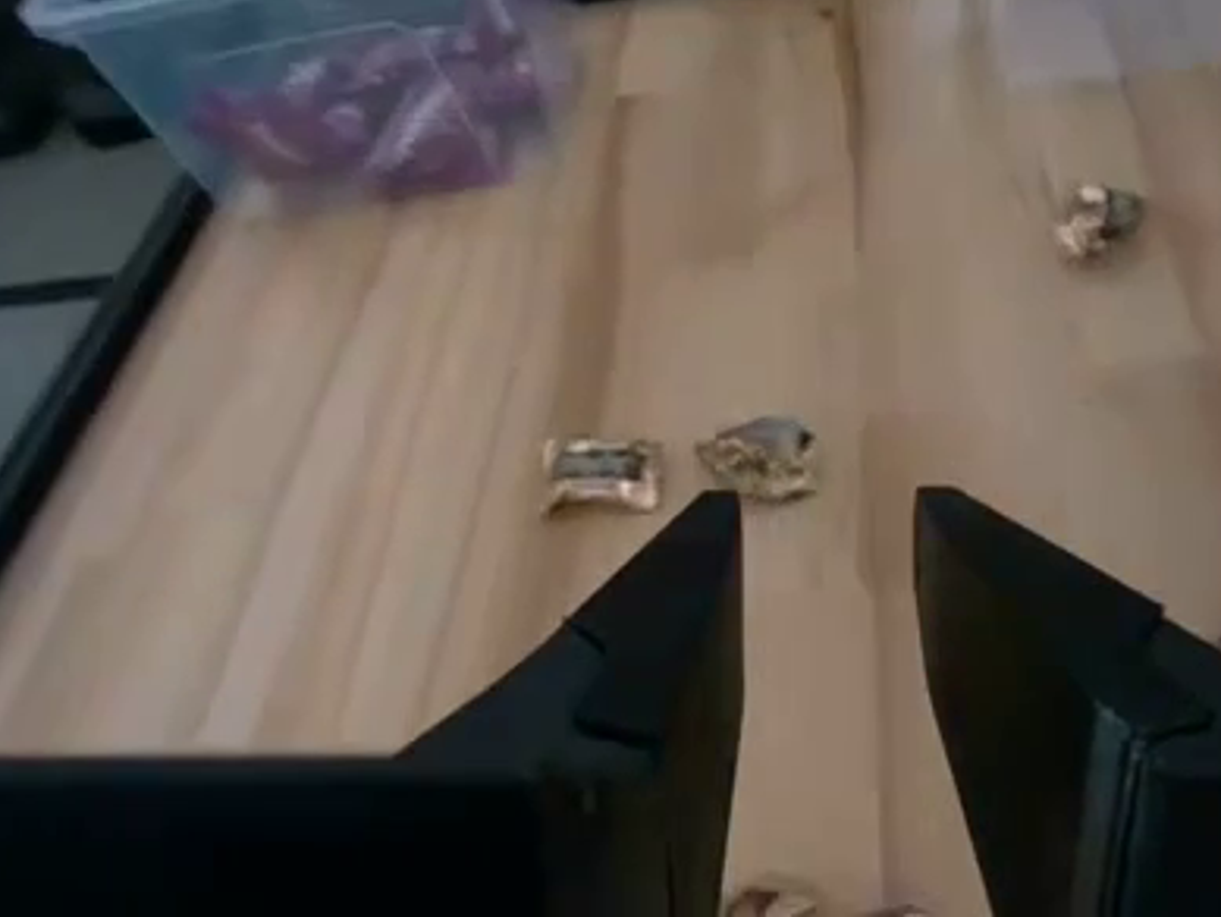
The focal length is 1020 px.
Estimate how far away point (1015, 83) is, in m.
0.534
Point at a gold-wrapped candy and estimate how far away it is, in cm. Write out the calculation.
Pixel: (601, 472)
Edges: (547, 475), (657, 475)
Apparent span = 657 - 547 = 110 px
Real span: about 4.5 cm
Depth = focal length * real span / apparent span = 1020 * 4.5 / 110 = 41.7 cm
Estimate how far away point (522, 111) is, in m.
0.541
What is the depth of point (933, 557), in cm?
9.8
